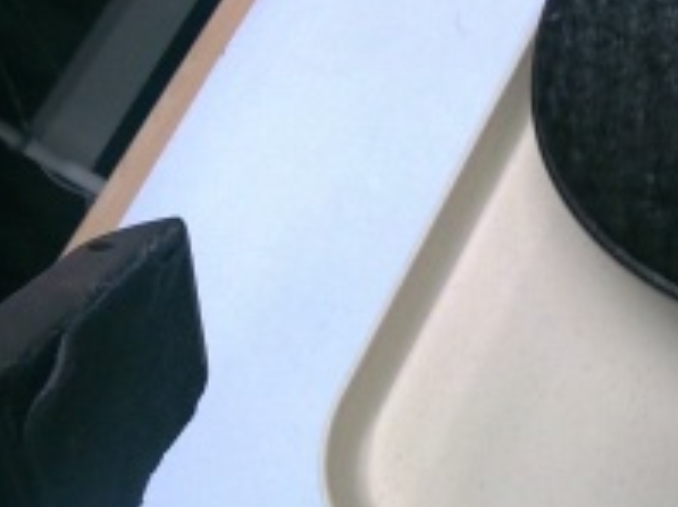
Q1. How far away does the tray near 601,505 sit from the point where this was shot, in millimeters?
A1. 158 millimeters

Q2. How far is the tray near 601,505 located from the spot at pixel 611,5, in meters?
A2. 0.135 meters

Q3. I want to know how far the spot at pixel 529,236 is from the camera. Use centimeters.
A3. 21.3 centimeters

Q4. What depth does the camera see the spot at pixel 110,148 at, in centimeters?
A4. 177.9 centimeters

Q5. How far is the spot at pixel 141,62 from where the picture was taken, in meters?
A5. 1.804 meters

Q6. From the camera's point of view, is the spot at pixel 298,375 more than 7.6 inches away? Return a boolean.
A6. true

